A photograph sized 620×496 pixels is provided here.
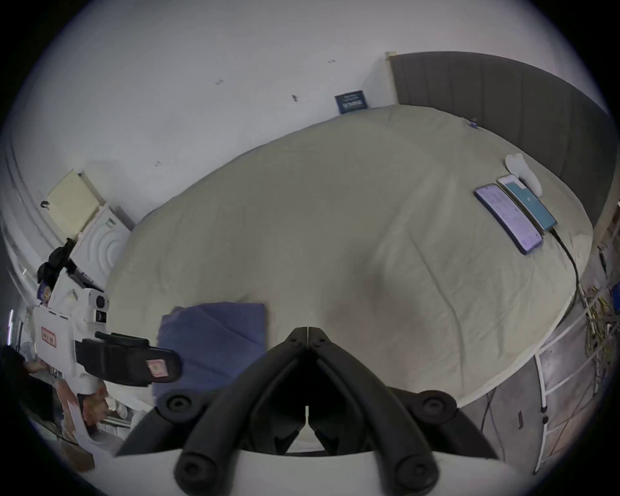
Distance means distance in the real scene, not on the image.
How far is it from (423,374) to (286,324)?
19.0cm

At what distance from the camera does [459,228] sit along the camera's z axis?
0.238 meters

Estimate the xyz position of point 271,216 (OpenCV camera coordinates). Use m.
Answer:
(-0.086, -0.071, 0.410)

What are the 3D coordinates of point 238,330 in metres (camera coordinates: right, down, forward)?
(-0.109, 0.126, 0.253)

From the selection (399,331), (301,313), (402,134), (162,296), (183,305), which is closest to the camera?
(399,331)

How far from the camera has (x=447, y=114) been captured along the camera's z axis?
457 millimetres

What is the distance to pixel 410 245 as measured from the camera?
0.254 metres

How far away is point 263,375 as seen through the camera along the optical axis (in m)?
0.060

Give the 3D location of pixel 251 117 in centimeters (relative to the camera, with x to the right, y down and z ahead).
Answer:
(-32.9, -73.5, 84.3)

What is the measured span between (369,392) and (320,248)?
0.264 meters

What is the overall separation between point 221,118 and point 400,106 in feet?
3.179

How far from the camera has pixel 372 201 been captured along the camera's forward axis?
0.336 metres

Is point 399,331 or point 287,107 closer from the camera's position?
point 399,331

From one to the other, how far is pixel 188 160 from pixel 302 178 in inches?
37.24

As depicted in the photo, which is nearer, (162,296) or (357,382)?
(357,382)

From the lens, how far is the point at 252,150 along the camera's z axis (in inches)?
36.67

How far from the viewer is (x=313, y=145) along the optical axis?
631 mm

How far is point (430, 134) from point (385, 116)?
31.3 cm

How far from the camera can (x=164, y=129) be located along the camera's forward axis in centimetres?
74.6

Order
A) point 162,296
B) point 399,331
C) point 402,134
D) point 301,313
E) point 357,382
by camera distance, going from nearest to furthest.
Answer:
point 357,382 → point 399,331 → point 301,313 → point 162,296 → point 402,134

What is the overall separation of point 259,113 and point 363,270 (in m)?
1.038

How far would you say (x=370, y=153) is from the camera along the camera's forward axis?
17.71 inches

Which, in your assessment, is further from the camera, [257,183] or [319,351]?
[257,183]
